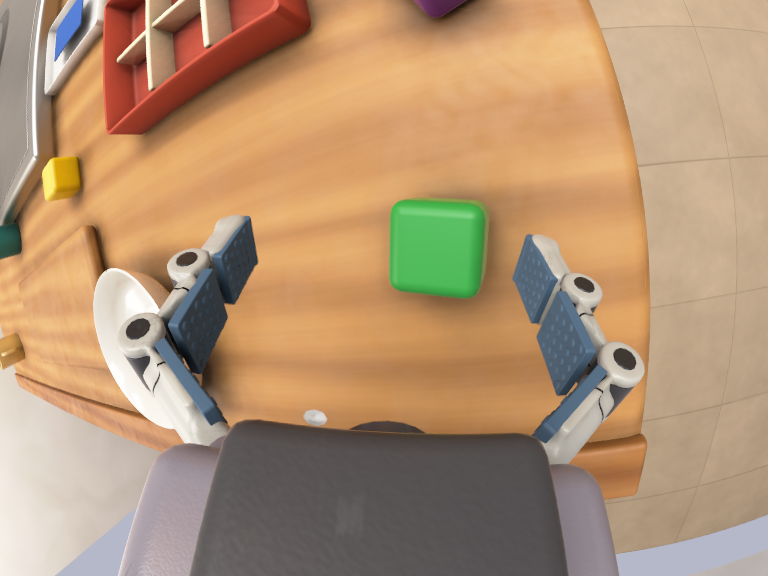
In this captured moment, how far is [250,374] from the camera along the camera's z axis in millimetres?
317

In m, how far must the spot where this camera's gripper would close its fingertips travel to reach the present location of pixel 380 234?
0.100

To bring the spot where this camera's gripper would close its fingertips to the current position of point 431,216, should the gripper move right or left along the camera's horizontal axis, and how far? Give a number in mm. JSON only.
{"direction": "right", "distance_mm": 22}

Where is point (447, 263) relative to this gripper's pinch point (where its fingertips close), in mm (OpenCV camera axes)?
(30, 5, 38)

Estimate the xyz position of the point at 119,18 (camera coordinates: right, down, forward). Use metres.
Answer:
(-0.289, -0.294, 0.239)

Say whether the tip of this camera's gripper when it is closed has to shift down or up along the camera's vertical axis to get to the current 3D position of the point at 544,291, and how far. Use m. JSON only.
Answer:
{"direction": "down", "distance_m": 0.018}

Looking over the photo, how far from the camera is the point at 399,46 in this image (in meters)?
0.197

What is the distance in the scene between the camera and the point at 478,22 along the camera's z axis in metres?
0.177

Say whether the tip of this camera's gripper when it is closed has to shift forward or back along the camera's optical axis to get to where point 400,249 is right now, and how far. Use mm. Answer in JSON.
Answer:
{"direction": "forward", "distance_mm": 44}

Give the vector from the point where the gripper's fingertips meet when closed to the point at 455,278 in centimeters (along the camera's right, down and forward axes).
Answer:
(3.4, 1.2, 3.8)

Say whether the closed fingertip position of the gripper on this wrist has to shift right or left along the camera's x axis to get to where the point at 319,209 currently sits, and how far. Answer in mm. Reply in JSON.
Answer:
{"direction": "left", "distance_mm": 47}

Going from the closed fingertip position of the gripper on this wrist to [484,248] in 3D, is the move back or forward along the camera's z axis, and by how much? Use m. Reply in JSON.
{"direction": "forward", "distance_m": 0.040}

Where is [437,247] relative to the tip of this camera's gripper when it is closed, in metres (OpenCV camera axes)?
(0.025, -0.003, 0.037)

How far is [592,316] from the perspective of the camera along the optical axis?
0.324 ft

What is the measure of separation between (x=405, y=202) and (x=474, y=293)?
5.8 cm

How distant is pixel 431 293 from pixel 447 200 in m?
0.050

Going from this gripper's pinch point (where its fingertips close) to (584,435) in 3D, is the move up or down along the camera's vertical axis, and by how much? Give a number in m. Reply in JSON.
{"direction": "down", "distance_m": 0.053}

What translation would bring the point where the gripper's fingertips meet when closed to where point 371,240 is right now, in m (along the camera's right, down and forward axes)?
(-0.010, -0.015, 0.102)

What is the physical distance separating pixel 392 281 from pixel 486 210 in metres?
0.064

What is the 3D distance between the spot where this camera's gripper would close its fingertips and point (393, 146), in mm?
108
